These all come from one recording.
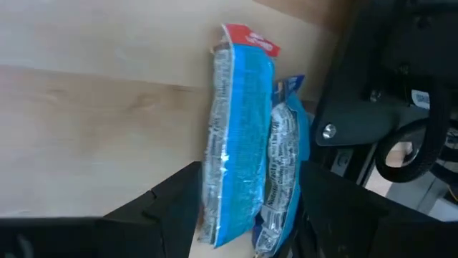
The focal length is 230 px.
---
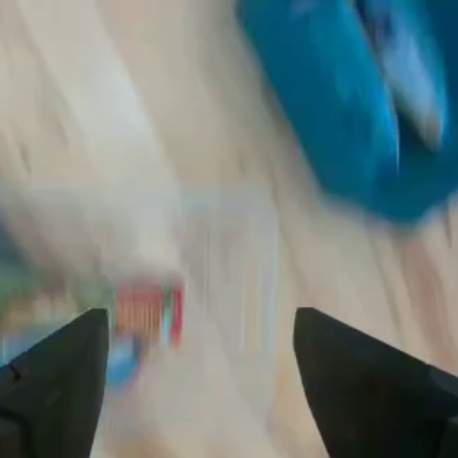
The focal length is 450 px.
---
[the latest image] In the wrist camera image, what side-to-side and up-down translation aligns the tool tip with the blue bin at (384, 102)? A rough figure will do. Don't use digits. thirteen centimetres right; four centimetres up
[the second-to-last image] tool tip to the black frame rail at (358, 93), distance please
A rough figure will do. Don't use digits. eight centimetres
